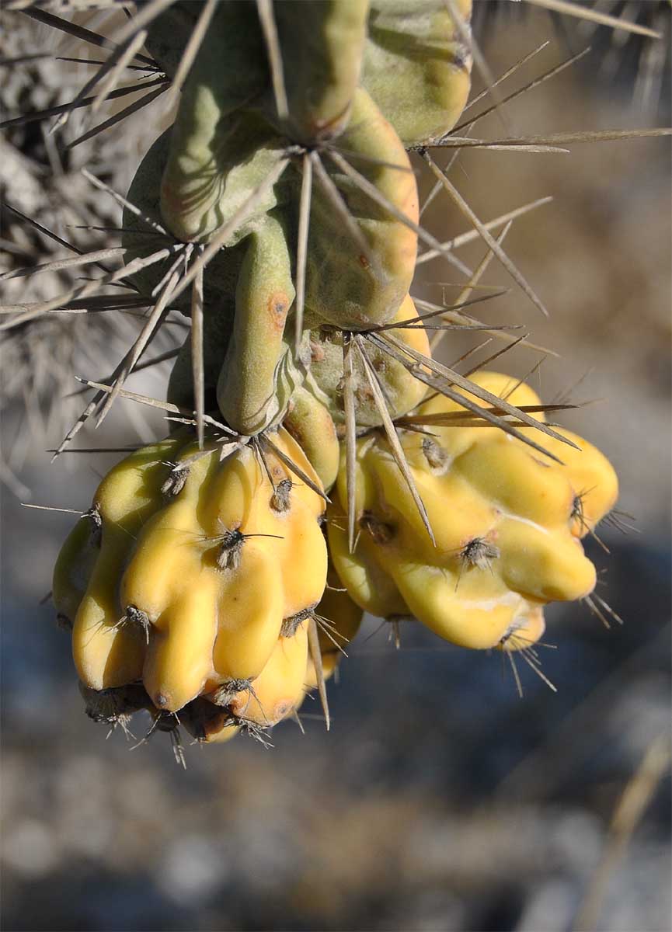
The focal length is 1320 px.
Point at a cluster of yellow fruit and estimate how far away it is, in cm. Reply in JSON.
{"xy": [258, 559], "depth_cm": 14.1}
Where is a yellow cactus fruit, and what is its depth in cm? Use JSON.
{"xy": [194, 565], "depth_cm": 14.1}
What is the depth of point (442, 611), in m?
0.155
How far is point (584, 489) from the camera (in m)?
0.162
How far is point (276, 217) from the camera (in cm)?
13.5
